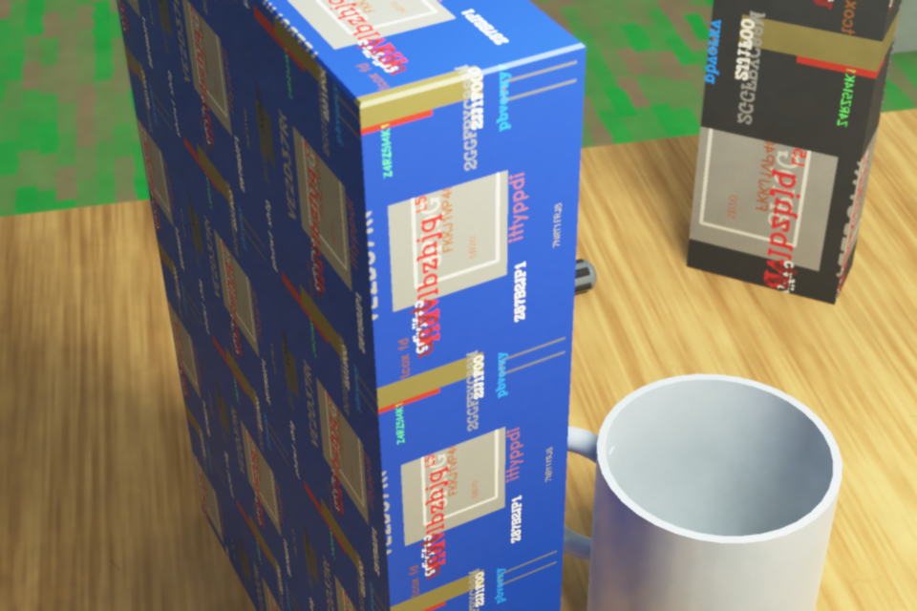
Taking depth into account, the mug at <708, 485> and pixel <878, 347> are 7.1 in apart.
In this photo, of pixel <878, 347> and the mug at <708, 485>, the one closer to the camera is the mug at <708, 485>.
Pixel <879, 160> is at a depth of 35.3 in.
The distance between the lens and pixel <877, 177> is 34.7 in.
The range from the camera to pixel <695, 226> is 31.3 in.
